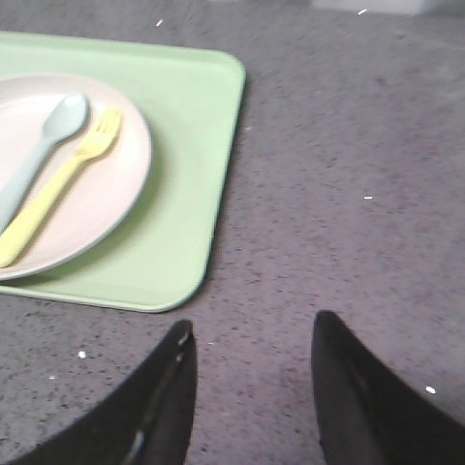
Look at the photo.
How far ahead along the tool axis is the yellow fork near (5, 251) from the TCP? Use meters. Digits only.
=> 0.205
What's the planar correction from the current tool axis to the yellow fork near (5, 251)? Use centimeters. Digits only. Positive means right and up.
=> [-17.4, -6.5]
